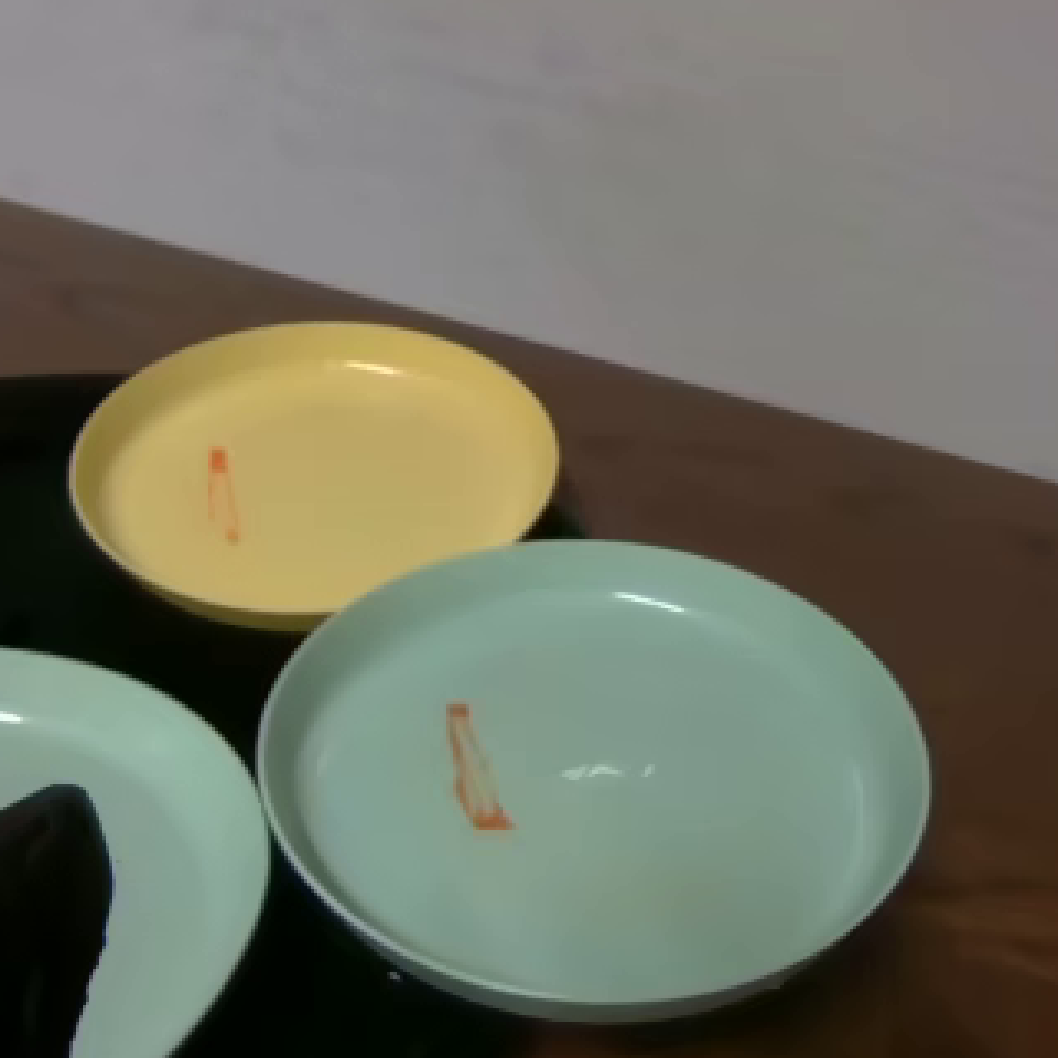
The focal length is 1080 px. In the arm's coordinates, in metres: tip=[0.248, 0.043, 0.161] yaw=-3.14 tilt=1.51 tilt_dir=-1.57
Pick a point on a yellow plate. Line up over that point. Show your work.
Yellow plate: pixel (319, 454)
Where the gripper would land: below the picture
Gap right in the picture: about -0.110 m
Gap up in the picture: about 0.327 m
Picture right, in the arm's axes = (cos(yaw), sin(yaw)) = (cos(-3.14), sin(-3.14)) = (-1.000, -0.002)
Picture up, in the arm's axes = (-sin(yaw), cos(yaw)) = (0.002, -1.000)
Move = gap right * picture right + gap up * picture up = -0.110 * (-1.000, -0.002) + 0.327 * (0.002, -1.000) = (0.111, -0.327) m
Goal = tip + move = (0.248, 0.043) + (0.111, -0.327) = (0.359, -0.284) m
Length of the move = sqrt(0.111^2 + (-0.327)^2) = 0.345 m
Lined up before moving (within 0.02 m)? 0.345 >= 0.02, so no
